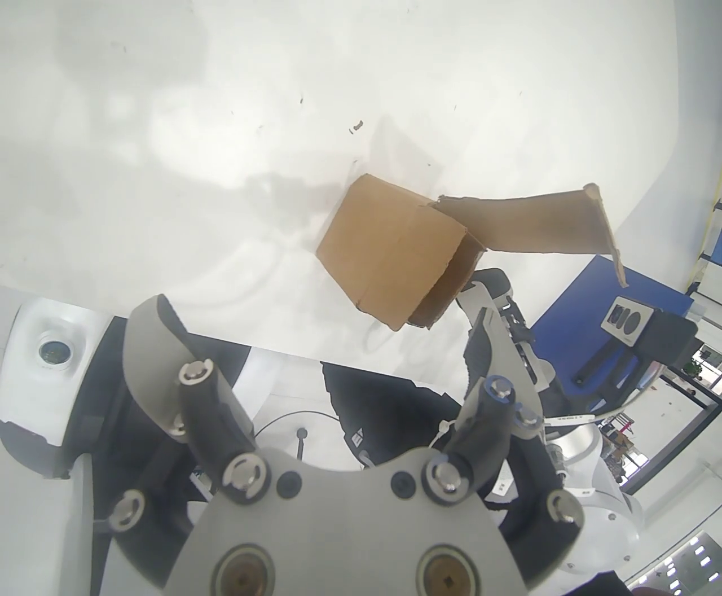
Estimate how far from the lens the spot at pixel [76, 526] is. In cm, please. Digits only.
32.8
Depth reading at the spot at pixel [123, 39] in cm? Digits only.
12.1
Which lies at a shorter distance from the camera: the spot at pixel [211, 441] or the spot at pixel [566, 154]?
spot at pixel [211, 441]
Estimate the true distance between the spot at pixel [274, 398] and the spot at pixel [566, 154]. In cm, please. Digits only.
138.8
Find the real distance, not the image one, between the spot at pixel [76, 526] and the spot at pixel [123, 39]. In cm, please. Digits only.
56.4
